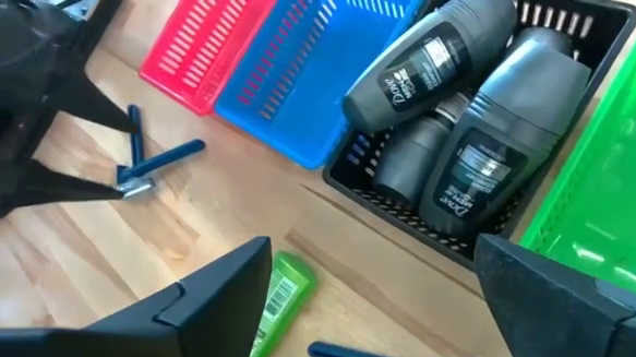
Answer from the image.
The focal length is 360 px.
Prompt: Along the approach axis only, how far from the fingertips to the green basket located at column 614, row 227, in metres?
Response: 0.09 m from the fingertips.

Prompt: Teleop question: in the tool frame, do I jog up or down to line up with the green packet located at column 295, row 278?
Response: You'd move down.

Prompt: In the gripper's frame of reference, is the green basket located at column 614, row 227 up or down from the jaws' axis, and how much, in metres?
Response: It's 0.03 m down in the gripper's frame.

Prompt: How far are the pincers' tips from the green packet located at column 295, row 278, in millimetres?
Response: About 152 mm.

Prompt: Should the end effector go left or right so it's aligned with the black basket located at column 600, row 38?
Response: Right, that's it.

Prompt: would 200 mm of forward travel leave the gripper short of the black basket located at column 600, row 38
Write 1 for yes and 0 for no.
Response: 0

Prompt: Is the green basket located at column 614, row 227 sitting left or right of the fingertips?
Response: It's right for the green basket located at column 614, row 227.

